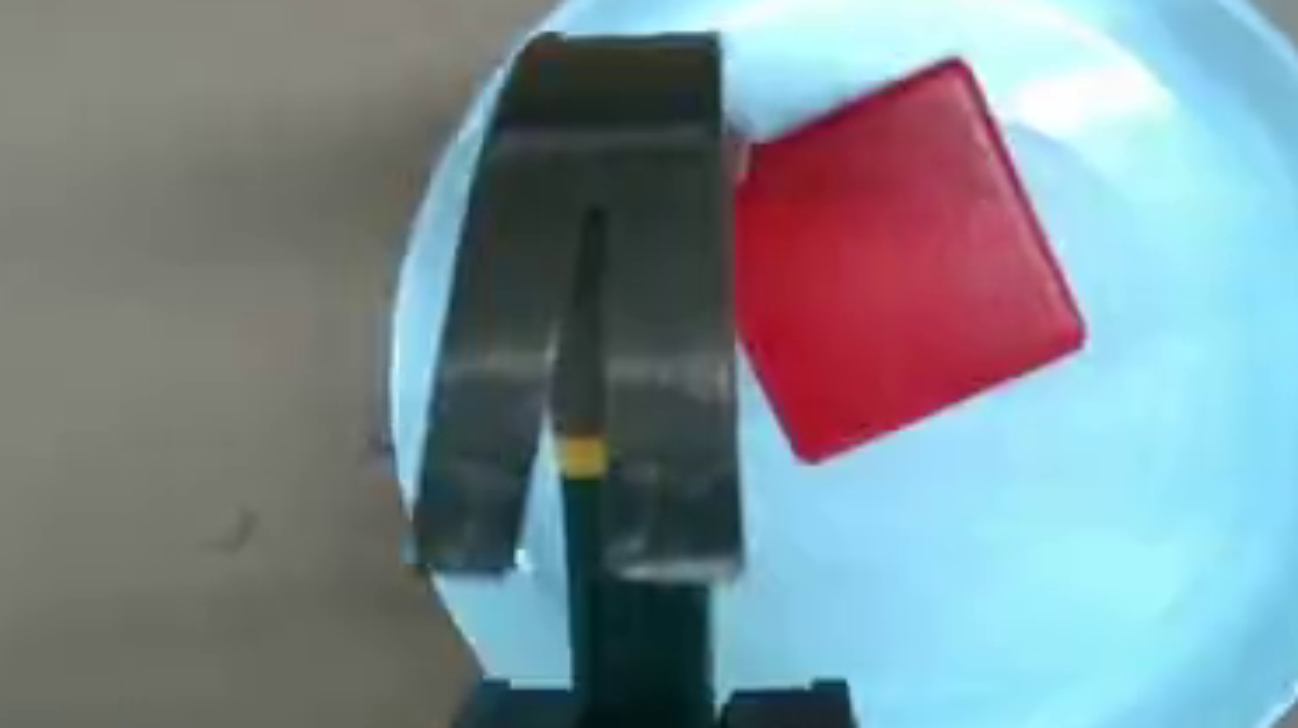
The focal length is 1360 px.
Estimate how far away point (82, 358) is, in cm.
27.4
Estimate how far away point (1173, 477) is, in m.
0.259
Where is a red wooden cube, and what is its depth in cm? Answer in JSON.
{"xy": [904, 306], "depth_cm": 20.7}
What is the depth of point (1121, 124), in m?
0.248
